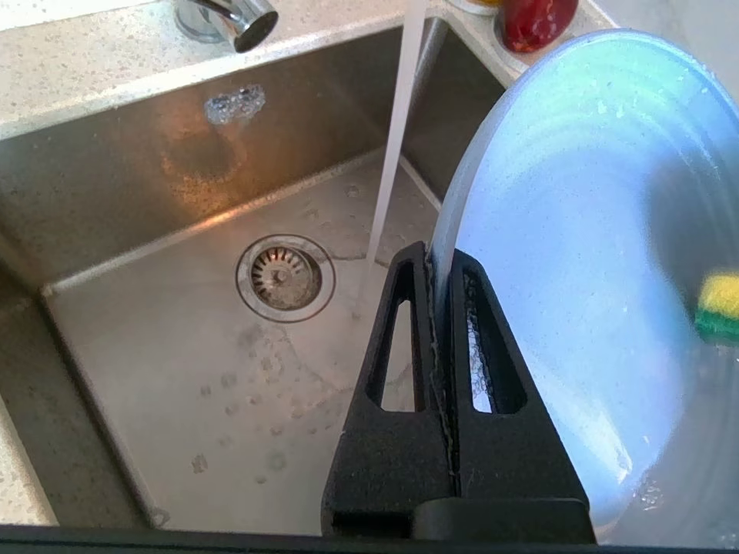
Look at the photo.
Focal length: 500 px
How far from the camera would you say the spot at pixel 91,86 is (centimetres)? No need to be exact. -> 39 cm or so.
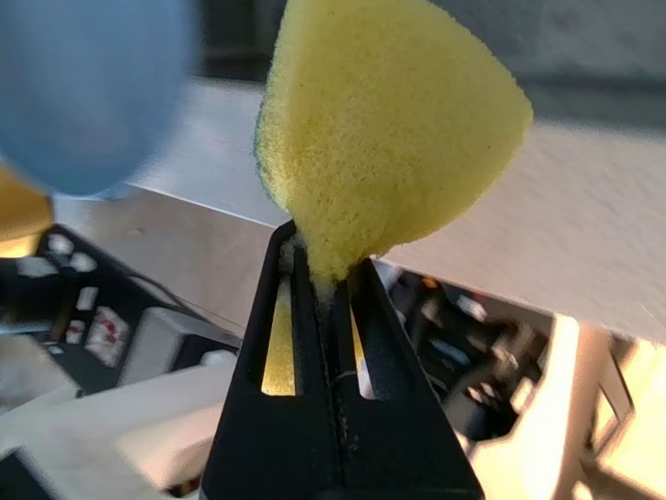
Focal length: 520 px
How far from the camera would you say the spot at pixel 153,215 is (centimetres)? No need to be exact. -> 177 cm or so.
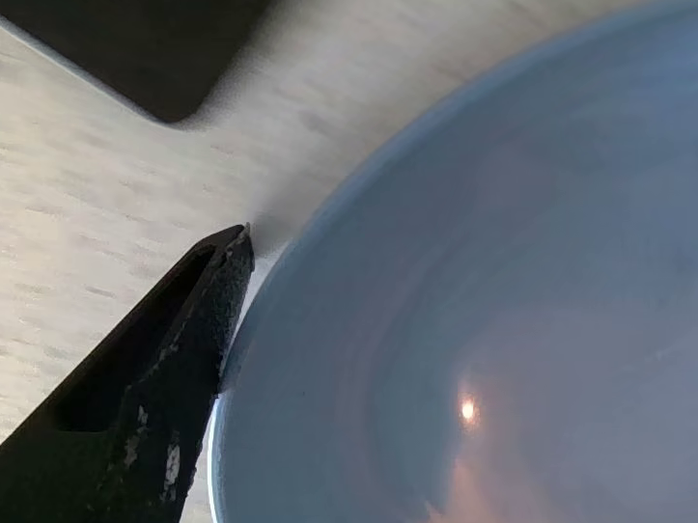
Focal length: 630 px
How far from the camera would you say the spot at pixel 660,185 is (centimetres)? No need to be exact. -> 14 cm or so.
